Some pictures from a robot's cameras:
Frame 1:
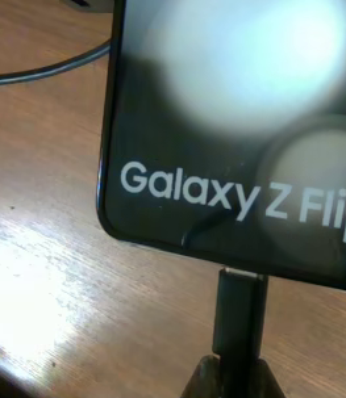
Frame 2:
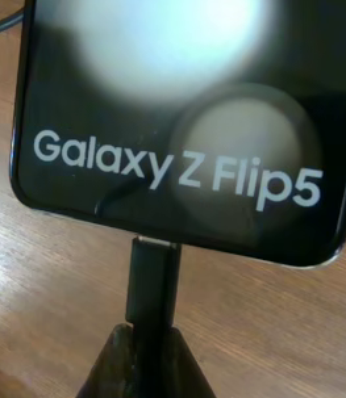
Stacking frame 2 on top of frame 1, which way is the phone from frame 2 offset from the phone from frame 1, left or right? left
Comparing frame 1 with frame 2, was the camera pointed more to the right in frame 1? no
